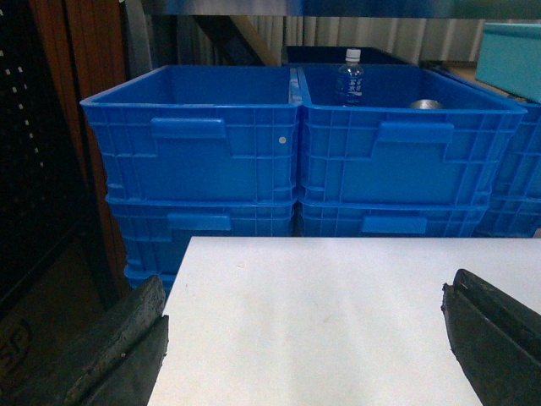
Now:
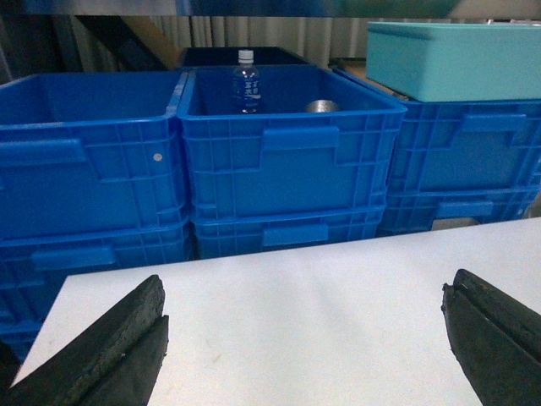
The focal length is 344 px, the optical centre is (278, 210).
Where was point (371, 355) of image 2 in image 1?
hidden
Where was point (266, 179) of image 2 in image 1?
[375, 169]
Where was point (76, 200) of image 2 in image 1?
[209, 172]
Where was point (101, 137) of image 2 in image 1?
[240, 118]
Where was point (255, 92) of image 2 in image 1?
[358, 89]
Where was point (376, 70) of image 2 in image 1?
[489, 71]
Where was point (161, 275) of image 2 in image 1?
[272, 245]
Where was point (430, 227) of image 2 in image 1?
[532, 235]
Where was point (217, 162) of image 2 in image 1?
[333, 149]
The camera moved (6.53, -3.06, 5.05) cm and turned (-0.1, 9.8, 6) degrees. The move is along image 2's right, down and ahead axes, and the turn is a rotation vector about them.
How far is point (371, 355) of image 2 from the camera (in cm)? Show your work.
In image 1: hidden, so can't triangulate
Estimated depth ~ 37.2 cm
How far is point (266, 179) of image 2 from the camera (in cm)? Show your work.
In image 1: (375, 169)
Lens distortion: small
Without the rotation = (375, 169) rotated by (0.1, -9.8, -6) degrees = (309, 163)
Disparity in x = 309 - 266 = 43 px
Pixels from centre = 309 - 278 = 31 px
Depth = (focal length * move right - pixels from centre * move ahead) / disparity = (344 * 6.53 - 31 * 5.05) / 43 = (2246.32 - 156.55) / 43 = 2089.77 / 43 = 48.6 cm
